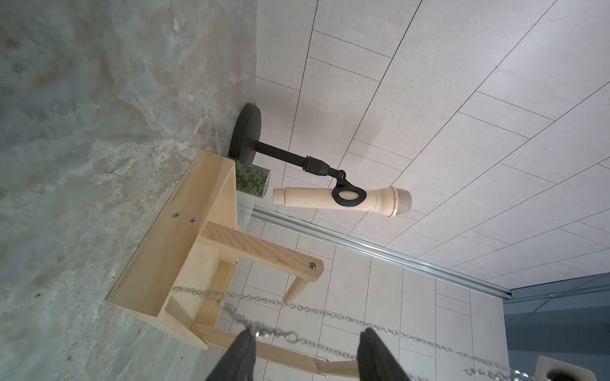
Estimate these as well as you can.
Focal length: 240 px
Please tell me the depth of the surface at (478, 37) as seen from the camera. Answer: around 31.9 cm
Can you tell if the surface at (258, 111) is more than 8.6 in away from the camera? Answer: yes
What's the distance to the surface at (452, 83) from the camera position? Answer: around 36.7 cm
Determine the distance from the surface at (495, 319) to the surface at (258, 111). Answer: around 105.6 cm
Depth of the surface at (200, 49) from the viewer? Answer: around 19.9 cm
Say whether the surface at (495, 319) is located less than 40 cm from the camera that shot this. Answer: no
